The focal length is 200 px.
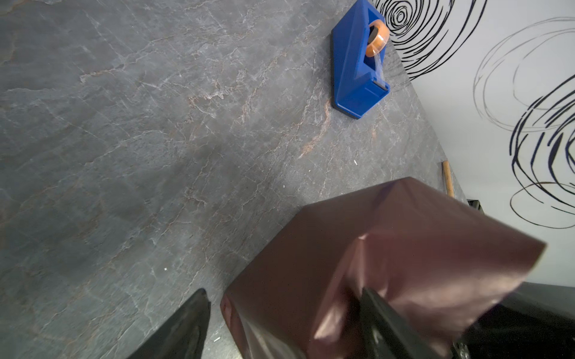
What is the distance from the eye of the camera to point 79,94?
15.8 cm

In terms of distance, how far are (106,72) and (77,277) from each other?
15.3 centimetres

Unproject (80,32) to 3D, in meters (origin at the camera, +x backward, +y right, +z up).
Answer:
(-0.167, -0.170, 0.116)

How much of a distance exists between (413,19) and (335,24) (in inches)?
10.99

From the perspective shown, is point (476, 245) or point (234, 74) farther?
point (234, 74)

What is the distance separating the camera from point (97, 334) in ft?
0.450

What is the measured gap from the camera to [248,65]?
0.251 m

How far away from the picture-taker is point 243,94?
0.239 meters

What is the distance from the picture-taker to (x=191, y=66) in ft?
0.694

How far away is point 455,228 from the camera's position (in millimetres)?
100

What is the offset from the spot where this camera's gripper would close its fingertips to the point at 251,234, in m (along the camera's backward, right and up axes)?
(-0.113, -0.035, -0.001)

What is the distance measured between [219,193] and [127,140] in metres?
0.086

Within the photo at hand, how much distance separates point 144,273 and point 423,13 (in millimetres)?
709

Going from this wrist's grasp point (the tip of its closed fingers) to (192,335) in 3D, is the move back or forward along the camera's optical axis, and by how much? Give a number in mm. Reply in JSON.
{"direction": "back", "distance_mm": 18}

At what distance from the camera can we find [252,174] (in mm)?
223

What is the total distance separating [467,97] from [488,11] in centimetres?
15.8

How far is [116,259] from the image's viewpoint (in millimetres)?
150

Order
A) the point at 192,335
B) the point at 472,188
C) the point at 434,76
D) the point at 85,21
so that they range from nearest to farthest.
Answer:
the point at 192,335, the point at 85,21, the point at 434,76, the point at 472,188

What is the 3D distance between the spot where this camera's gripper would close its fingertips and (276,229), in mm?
129

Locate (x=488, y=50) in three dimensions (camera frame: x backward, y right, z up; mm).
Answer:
(-438, 444, 269)

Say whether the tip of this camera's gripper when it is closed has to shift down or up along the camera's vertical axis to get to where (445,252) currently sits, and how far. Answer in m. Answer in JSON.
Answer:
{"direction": "up", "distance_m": 0.020}

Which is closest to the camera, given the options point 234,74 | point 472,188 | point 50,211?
point 50,211

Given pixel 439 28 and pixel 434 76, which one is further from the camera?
pixel 434 76

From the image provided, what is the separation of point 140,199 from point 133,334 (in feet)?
0.306

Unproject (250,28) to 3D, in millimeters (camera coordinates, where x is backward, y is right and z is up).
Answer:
(-265, -46, 190)

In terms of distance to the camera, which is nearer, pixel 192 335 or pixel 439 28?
pixel 192 335

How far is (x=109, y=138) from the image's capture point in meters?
0.163
